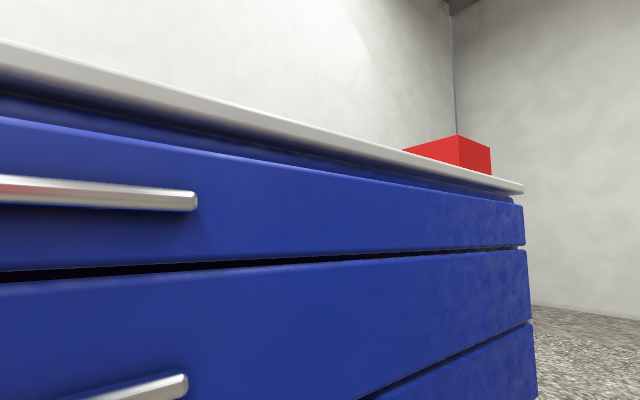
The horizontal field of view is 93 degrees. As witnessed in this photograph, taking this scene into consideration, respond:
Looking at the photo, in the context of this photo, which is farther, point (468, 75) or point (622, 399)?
point (468, 75)

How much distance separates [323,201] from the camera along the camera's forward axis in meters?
0.452

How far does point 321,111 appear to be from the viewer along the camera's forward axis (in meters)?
2.585

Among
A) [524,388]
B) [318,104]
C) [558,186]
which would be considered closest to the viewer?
[524,388]

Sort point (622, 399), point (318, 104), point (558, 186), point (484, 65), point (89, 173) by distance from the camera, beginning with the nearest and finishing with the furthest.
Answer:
point (89, 173)
point (622, 399)
point (318, 104)
point (558, 186)
point (484, 65)

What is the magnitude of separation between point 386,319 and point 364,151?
0.961 feet

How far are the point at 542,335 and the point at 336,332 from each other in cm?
268.7

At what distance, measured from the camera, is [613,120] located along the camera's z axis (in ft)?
9.848

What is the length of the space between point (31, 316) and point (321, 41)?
285.1cm

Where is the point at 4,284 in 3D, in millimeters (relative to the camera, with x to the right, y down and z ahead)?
(-258, 69, 247)

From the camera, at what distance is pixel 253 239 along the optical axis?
0.377 metres

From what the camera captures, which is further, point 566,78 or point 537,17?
point 537,17

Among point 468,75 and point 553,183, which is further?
point 468,75

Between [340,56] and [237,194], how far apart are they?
2.777 m

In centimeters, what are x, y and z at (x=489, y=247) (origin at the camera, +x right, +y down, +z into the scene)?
(44.6, 12.5, 79.4)

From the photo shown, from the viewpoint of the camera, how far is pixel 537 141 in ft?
11.479

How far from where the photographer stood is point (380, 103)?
3.093m

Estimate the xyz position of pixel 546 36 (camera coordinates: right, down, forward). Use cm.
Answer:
(263.1, -189.9, 350.7)

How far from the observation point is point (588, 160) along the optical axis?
10.266 feet

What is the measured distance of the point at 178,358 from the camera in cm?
31.2

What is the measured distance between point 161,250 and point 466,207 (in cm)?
66.0

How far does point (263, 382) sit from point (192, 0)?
2354 mm

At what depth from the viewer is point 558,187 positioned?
331.1 cm
